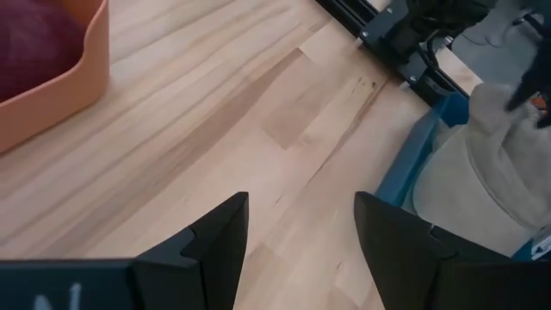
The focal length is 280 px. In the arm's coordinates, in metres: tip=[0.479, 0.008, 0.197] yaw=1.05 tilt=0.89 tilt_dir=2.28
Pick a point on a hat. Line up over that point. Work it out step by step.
Hat: at (509, 164)
Going straight down, the gripper lands at: (212, 263)
Gap right in the picture ≈ 0.317 m
Gap up in the picture ≈ 0.111 m
Picture right, in the arm's axes = (cos(yaw), sin(yaw)) = (cos(1.05), sin(1.05)) = (0.498, 0.867)
Picture up, in the arm's axes = (-sin(yaw), cos(yaw)) = (-0.867, 0.498)
Move = gap right · picture right + gap up · picture up = 0.317 · (0.498, 0.867) + 0.111 · (-0.867, 0.498) = (0.062, 0.330) m
Goal = tip + move = (0.479, 0.008) + (0.062, 0.330) = (0.541, 0.338) m
Distance to move = √(0.062² + 0.330²) = 0.336 m
Lined up to begin with (within 0.02 m)? 0.336 ≥ 0.02, so no
